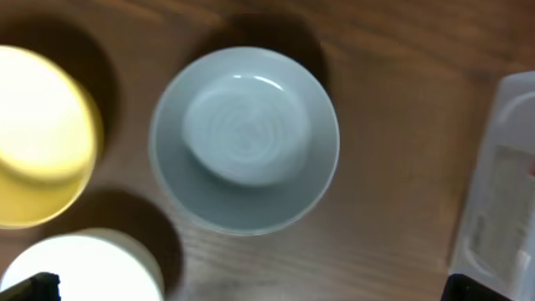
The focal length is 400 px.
Should someone behind the camera, looking the same way, grab the yellow bowl near 5,128 with their left or right hand if they want to reach across their body?
right

If a pan meant to centre the yellow bowl near 5,128 went the right way but far too far, which edge of the view would the yellow bowl near 5,128 drift toward, left or right?
right

